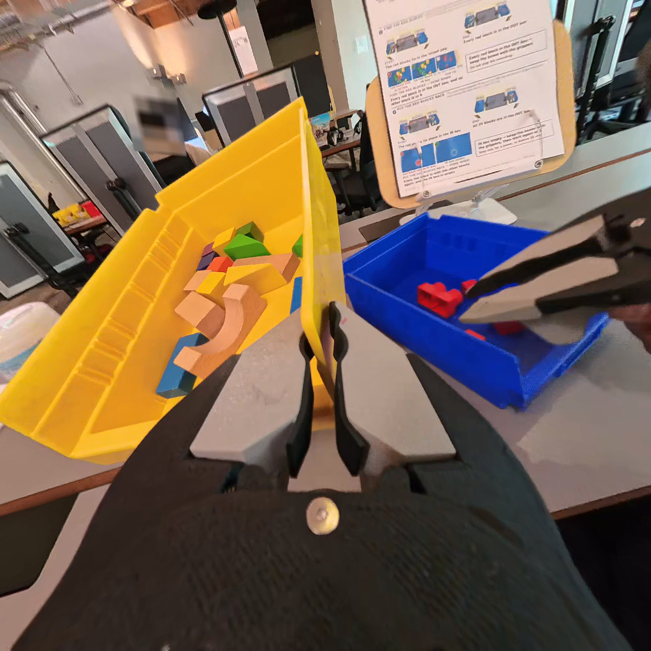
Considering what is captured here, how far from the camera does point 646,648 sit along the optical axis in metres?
0.26

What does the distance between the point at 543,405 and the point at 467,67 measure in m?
0.56

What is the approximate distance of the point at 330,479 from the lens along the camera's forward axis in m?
0.30

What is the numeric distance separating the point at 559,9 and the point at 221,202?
1.07 m

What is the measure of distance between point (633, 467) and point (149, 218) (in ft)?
1.74

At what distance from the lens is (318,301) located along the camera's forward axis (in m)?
0.12

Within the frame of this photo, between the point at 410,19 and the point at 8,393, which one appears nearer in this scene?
the point at 8,393

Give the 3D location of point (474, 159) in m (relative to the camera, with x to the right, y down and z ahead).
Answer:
(0.270, -0.302, 0.496)

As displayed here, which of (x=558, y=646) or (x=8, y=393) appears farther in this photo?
(x=8, y=393)

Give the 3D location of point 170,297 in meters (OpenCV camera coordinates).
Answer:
(-0.165, -0.029, 0.290)

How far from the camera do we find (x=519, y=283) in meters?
0.23

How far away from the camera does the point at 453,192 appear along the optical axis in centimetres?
50.2

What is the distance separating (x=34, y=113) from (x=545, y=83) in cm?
787.2

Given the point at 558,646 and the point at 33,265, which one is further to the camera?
the point at 33,265

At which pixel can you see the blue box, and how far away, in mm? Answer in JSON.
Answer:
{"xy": [422, 345], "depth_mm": 356}

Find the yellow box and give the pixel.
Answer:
[318,268]

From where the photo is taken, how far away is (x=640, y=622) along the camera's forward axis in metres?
0.27

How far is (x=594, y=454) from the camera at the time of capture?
0.829 ft

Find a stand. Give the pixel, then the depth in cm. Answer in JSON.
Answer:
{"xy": [566, 88], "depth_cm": 46.5}

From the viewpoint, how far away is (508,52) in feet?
1.51

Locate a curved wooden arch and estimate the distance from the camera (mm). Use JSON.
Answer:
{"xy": [225, 327], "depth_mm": 244}

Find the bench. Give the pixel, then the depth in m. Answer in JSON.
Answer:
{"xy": [563, 440], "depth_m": 0.267}
